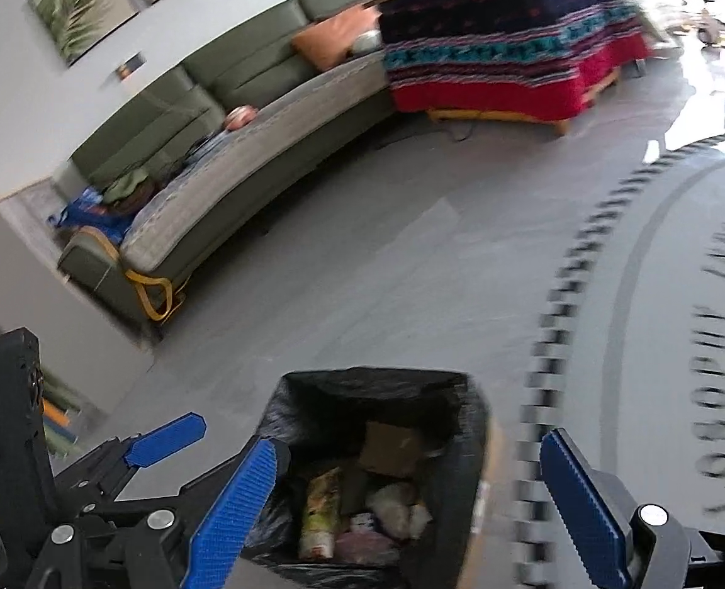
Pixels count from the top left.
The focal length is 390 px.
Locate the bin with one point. column 463, row 415
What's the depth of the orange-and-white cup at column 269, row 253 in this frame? orange-and-white cup not found
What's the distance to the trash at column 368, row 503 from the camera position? 59.6 cm
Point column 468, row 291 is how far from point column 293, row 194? 120.6 cm
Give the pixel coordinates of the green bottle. not found
